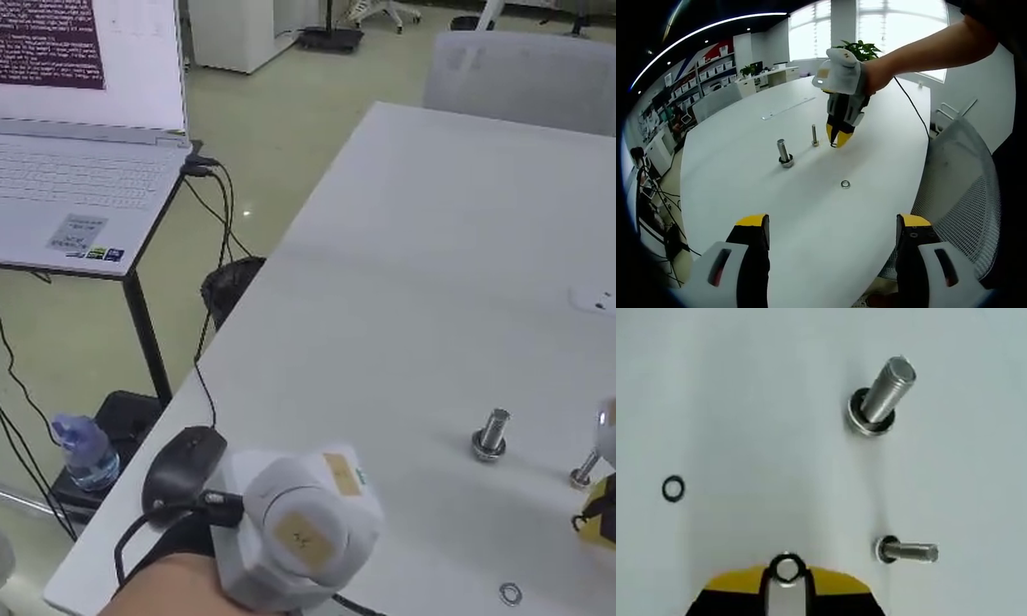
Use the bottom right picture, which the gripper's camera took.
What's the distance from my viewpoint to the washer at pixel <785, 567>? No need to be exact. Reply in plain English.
From where the picture was taken, the washer at pixel <785, 567> is about 5 inches away.

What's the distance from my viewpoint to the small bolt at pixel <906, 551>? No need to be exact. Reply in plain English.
From where the picture was taken, the small bolt at pixel <906, 551> is about 5 inches away.

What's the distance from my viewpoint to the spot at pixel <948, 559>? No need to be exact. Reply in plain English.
From where the picture was taken, the spot at pixel <948, 559> is about 6 inches away.

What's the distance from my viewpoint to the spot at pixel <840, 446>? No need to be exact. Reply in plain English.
From where the picture was taken, the spot at pixel <840, 446> is about 7 inches away.

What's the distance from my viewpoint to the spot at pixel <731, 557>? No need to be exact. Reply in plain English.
From where the picture was taken, the spot at pixel <731, 557> is about 6 inches away.

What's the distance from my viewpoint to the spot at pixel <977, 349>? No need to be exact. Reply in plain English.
From where the picture was taken, the spot at pixel <977, 349> is about 10 inches away.

